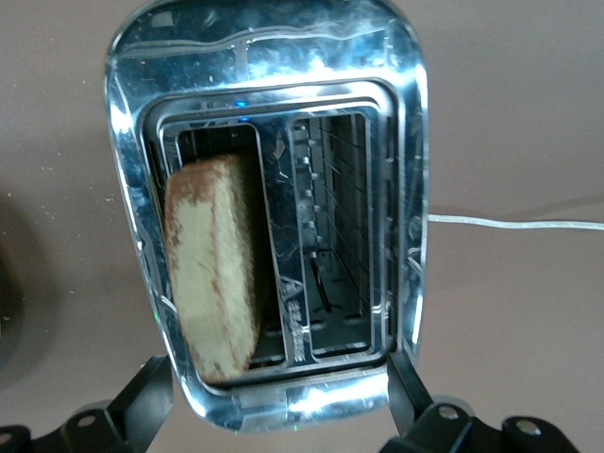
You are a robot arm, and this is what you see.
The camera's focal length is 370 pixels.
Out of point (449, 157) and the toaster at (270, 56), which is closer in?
Should be the toaster at (270, 56).
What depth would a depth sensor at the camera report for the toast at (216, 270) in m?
Maybe 0.151 m.
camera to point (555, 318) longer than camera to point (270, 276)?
yep
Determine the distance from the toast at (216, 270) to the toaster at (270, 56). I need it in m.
I'd say 0.093 m.
